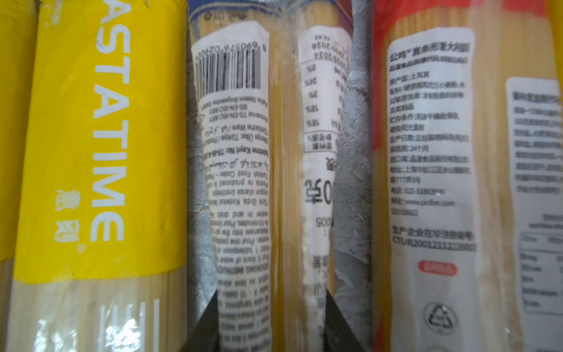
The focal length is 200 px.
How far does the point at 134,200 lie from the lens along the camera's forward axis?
8.9 cm

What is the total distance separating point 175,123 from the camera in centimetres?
10.2

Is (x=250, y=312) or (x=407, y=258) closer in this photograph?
(x=250, y=312)

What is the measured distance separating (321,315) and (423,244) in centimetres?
5.4

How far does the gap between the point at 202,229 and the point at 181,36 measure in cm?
10.3

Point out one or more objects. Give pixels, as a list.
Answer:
- dark-blue-ended bag (273, 150)

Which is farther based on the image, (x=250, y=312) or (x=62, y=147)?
(x=62, y=147)

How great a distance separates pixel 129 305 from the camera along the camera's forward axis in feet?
0.28

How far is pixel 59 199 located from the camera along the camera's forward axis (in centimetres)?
8.5

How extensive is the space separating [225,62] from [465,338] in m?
0.13

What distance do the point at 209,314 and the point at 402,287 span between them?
0.08 metres

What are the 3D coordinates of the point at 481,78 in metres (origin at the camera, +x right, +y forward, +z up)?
(0.086, 0.093, 0.039)

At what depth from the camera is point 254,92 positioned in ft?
0.23

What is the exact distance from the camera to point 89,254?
3.34 inches

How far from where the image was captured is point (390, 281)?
3.75 inches

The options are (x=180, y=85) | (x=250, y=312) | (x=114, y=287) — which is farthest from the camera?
(x=180, y=85)

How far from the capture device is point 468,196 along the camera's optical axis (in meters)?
0.09

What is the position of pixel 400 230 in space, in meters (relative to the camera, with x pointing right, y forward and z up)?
(0.052, 0.094, -0.022)
